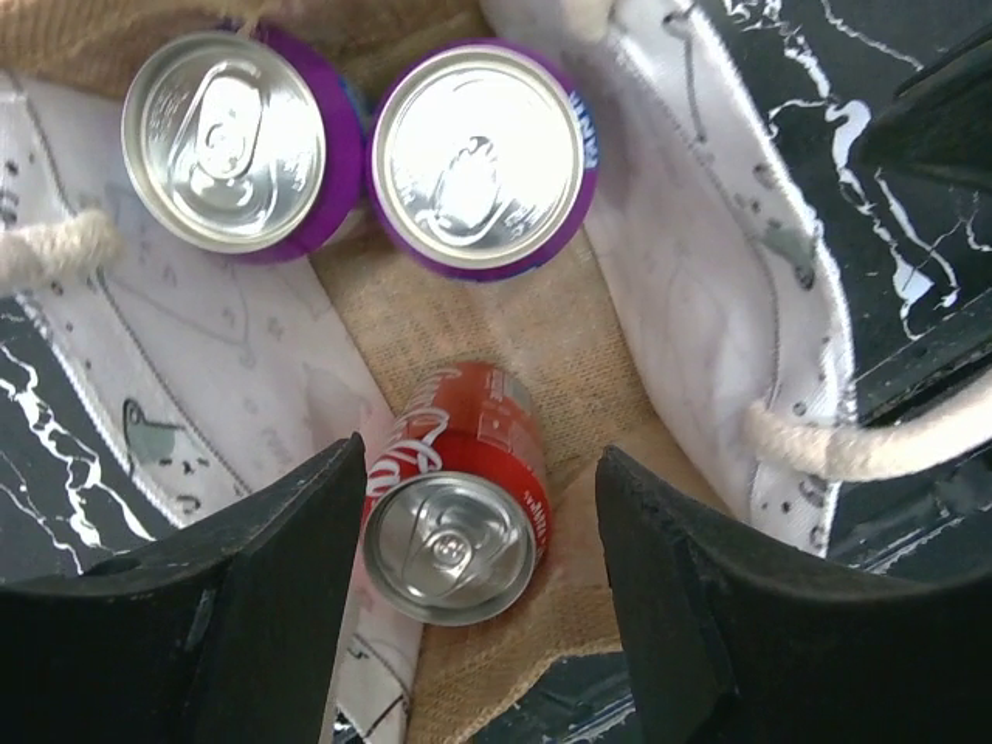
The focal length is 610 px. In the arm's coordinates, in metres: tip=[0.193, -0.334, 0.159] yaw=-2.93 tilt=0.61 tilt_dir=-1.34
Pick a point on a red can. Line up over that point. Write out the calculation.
Red can: at (456, 496)
Spot straight below the gripper: (487, 339)
Offset right in the picture ~ -0.007 m
Offset up in the picture ~ -0.025 m
Picture right, in the arm's axes = (cos(yaw), sin(yaw)) = (cos(-2.93), sin(-2.93)) = (-0.978, -0.210)
Picture up, in the arm's axes = (-sin(yaw), cos(yaw)) = (0.210, -0.978)
Move = offset right * picture right + offset up * picture up = -0.007 * (-0.978, -0.210) + (-0.025) * (0.210, -0.978) = (0.002, 0.026) m
New position = tip + move = (0.193, -0.334) + (0.002, 0.026) = (0.195, -0.308) m
Distance to move = sqrt(0.002**2 + 0.026**2) = 0.026 m
Lined up to begin with (within 0.02 m)? 0.026 >= 0.02, so no
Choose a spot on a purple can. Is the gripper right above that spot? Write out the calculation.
Purple can: at (484, 148)
Spot straight below the gripper: (487, 339)
Offset right in the picture ~ 0.000 m
Offset up in the picture ~ 0.074 m
Picture right, in the arm's axes = (cos(yaw), sin(yaw)) = (cos(-2.93), sin(-2.93)) = (-0.978, -0.210)
Picture up, in the arm's axes = (-sin(yaw), cos(yaw)) = (0.210, -0.978)
Move = offset right * picture right + offset up * picture up = 0.000 * (-0.978, -0.210) + 0.074 * (0.210, -0.978) = (0.016, -0.072) m
New position = tip + move = (0.193, -0.334) + (0.016, -0.072) = (0.209, -0.406) m
Distance to move = sqrt(0.016**2 + (-0.072)**2) = 0.074 m
Lined up (within 0.02 m)? 0.074 >= 0.02, so no
